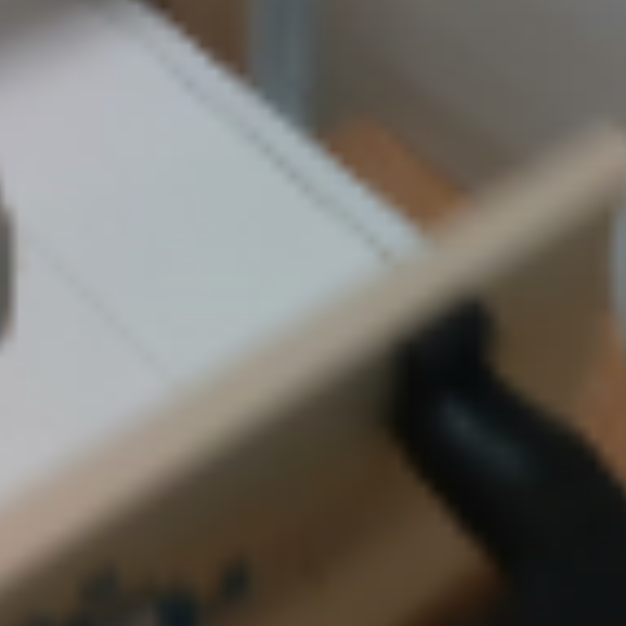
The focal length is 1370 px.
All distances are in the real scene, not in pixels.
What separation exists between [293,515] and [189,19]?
221 millimetres

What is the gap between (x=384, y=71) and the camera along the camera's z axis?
0.557 meters

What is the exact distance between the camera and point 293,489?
301 millimetres

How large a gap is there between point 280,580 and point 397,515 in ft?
0.135

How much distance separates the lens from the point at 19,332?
1.205ft

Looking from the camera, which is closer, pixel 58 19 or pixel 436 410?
pixel 436 410

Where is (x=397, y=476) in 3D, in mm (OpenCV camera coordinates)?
(21, 40, 339)

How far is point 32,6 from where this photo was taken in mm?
447

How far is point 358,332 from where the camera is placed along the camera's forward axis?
277 mm

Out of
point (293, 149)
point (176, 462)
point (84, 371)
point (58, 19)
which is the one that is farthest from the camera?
point (58, 19)

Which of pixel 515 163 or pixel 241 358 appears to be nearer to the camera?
pixel 241 358

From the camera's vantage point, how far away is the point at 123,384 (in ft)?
1.169

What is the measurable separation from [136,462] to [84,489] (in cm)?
1.1

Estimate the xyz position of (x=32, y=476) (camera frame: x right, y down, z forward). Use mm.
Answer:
(-69, 40, 341)

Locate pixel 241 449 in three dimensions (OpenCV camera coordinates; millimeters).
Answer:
(-14, 27, 269)

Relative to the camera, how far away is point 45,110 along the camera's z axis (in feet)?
1.375

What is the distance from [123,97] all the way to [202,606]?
176 millimetres

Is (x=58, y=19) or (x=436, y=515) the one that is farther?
(x=58, y=19)

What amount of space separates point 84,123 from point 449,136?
17.2cm

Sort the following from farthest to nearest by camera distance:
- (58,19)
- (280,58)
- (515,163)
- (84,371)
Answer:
(280,58) > (515,163) > (58,19) > (84,371)

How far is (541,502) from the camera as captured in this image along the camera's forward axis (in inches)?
10.95

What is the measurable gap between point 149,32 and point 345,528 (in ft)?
0.614

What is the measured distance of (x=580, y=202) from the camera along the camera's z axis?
299 millimetres
